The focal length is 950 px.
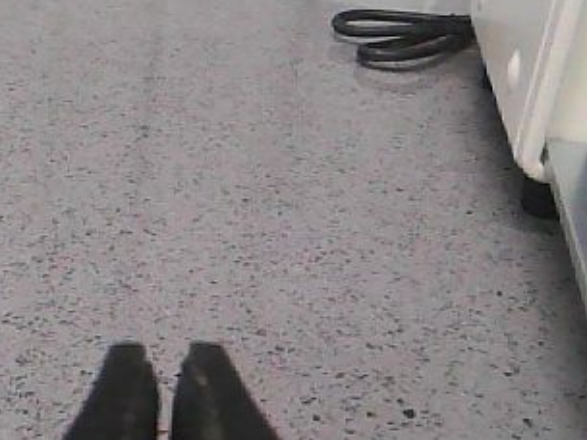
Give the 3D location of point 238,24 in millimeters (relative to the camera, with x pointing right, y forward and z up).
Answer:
(-34, 600, 125)

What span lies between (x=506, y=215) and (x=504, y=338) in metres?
0.09

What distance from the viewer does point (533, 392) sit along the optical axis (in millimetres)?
323

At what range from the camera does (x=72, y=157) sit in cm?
42.0

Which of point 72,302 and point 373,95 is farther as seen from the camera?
point 373,95

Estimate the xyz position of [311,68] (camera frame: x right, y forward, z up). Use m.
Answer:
(0.011, 0.547, 0.087)

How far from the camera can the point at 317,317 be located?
340mm

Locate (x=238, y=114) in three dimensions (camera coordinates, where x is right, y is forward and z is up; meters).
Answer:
(-0.028, 0.481, 0.053)

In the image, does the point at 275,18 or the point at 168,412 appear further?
the point at 275,18

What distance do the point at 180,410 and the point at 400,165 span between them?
0.36 meters

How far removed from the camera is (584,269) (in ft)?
1.05

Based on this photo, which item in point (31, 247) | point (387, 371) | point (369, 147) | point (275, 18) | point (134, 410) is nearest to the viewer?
point (134, 410)

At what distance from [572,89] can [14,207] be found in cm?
22.3

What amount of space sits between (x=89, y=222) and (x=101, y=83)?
0.14m

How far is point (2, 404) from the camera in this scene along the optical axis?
0.28 m

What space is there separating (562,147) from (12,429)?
235mm

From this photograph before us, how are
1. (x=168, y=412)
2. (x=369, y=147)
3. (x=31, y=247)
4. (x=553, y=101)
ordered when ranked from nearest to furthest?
(x=168, y=412) → (x=31, y=247) → (x=553, y=101) → (x=369, y=147)

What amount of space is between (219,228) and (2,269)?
8.9 cm

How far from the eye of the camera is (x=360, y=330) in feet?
1.11

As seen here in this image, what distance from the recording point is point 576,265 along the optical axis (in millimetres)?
326

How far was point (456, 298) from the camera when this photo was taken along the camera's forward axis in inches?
14.33

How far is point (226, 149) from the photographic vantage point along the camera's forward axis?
1.460ft

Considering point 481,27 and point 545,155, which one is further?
point 481,27
